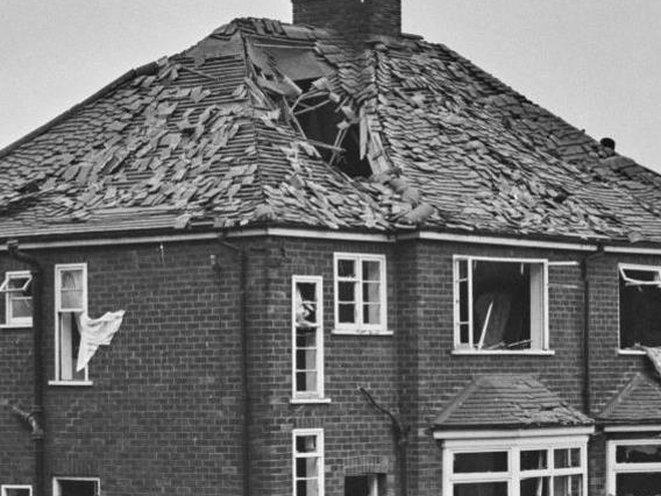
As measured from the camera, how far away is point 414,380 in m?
36.8

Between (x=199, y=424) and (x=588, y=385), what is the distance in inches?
320

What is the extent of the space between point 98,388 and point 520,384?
7.31 meters

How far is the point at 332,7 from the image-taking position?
42393mm

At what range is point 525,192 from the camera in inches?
1574

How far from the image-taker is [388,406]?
3679 cm

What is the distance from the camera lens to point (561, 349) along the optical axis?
3950cm

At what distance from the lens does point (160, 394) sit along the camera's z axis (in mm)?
36258

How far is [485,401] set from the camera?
37.3 m

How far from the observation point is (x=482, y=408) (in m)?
37.1

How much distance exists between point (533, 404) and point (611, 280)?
391 centimetres

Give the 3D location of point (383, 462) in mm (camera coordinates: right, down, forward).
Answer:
(883, 3582, 36637)

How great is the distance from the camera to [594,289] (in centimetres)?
4021

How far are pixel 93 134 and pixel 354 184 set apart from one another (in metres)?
5.53

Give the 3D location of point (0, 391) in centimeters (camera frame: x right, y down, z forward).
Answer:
(-579, 252, 3865)

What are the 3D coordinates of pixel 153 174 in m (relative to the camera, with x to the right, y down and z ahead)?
(-3.05, -1.27, 37.77)

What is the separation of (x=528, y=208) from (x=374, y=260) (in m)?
3.87

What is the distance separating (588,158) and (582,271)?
4.30m
